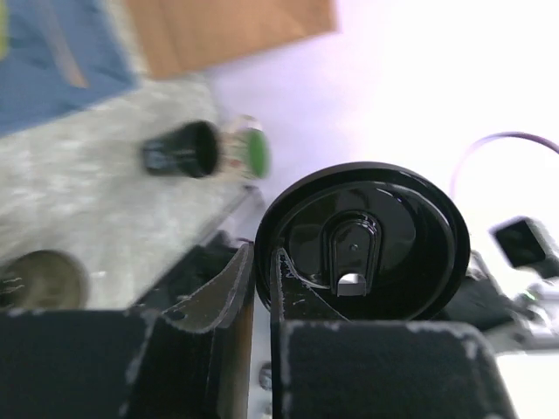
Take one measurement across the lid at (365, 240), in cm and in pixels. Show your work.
Actual size: about 8.7 cm
Edge pixels: (256, 240), (468, 240)
Apparent size = 468 - 256 = 212 px
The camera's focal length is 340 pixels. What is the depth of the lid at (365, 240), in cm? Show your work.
Distance from the camera = focal length * actual size / apparent size = 340 * 8.7 / 212 = 14.0 cm
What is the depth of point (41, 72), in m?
0.418
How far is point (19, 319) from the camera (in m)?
0.034
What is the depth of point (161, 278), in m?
0.587
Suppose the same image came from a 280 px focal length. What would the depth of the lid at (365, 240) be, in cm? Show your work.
Distance from the camera = focal length * actual size / apparent size = 280 * 8.7 / 212 = 11.5 cm
